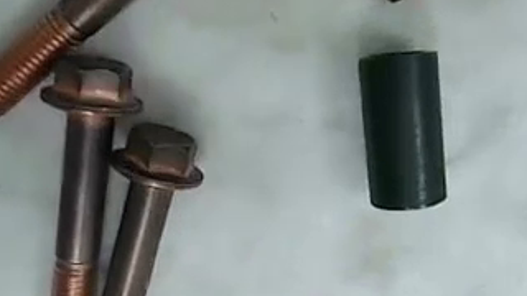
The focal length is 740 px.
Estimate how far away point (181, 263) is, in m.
0.180
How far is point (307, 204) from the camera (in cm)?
17.9
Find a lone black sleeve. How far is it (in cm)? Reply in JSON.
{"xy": [404, 130], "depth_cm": 16.0}
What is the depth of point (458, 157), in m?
0.180
